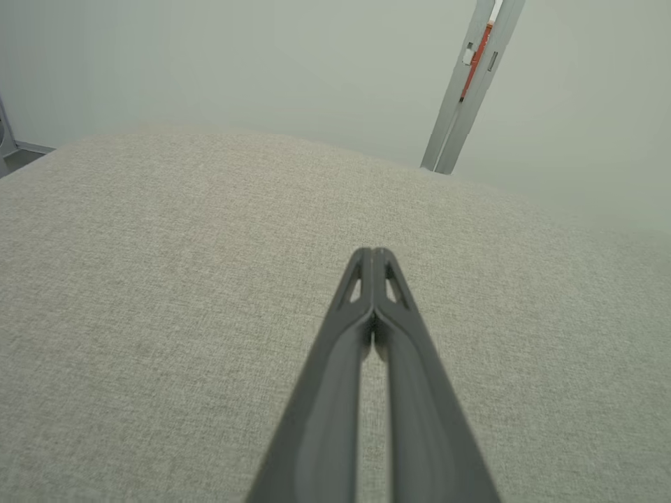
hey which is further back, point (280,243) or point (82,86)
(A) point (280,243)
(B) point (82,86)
(B) point (82,86)
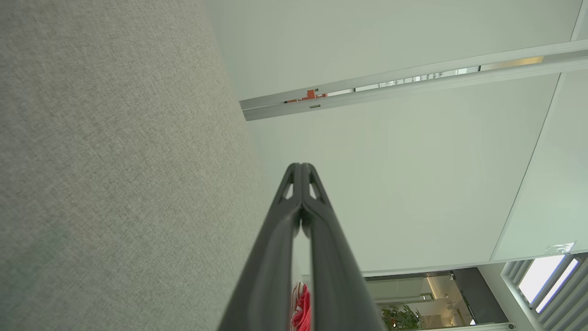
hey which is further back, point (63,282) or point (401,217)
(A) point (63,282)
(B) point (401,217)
(B) point (401,217)
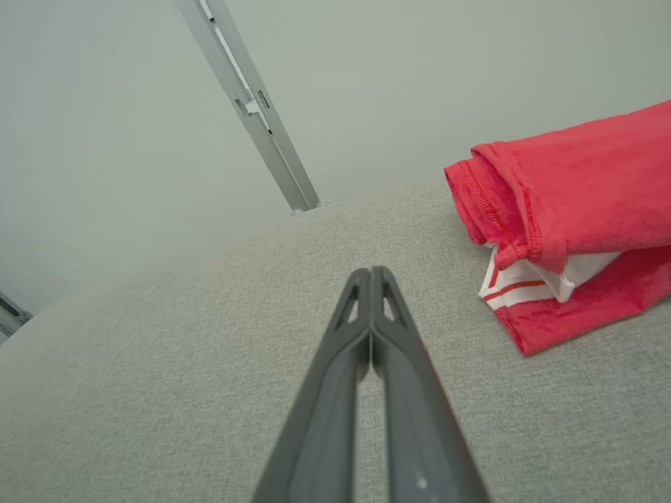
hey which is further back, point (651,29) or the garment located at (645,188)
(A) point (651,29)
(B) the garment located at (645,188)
(A) point (651,29)
